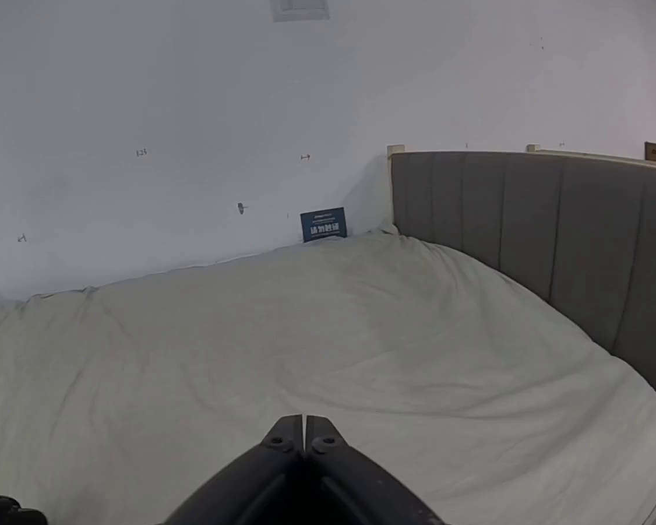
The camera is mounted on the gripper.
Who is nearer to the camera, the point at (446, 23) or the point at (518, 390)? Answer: The point at (518, 390)
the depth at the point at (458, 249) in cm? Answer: 83.2 centimetres
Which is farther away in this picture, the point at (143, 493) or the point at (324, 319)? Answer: The point at (324, 319)
